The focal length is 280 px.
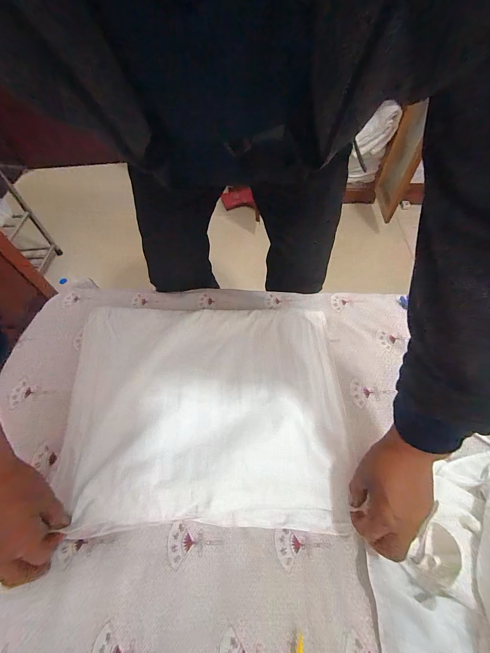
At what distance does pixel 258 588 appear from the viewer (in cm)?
36.3

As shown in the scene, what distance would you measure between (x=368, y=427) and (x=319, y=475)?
4.68 inches

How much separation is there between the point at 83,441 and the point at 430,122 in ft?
1.847

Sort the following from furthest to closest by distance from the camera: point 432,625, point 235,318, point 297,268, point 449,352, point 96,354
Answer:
point 297,268
point 235,318
point 96,354
point 432,625
point 449,352

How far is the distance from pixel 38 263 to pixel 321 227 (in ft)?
3.913

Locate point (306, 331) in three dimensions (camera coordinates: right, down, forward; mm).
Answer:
(119, 11, 537)

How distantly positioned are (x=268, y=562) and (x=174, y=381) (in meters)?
0.296

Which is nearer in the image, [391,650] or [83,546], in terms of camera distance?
[391,650]

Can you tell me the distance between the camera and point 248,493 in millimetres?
400

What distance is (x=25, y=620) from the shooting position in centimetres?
34.7

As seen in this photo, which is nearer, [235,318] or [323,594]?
[323,594]

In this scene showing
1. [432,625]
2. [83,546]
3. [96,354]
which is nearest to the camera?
[432,625]

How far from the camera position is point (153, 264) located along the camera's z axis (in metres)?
0.628

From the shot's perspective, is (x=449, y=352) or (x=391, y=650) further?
(x=391, y=650)

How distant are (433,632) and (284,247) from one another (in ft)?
2.059

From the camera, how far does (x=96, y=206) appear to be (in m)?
1.297

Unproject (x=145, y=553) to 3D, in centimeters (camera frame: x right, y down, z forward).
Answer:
(-13.8, 31.3, 38.2)

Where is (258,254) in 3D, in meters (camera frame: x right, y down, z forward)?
(0.067, -0.363, 1.398)

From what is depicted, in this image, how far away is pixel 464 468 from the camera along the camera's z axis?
0.428 metres

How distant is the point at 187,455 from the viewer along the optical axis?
423 millimetres

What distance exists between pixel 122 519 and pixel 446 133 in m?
0.553

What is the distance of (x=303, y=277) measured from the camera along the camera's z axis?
24.75 inches

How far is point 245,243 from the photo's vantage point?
4.617 ft
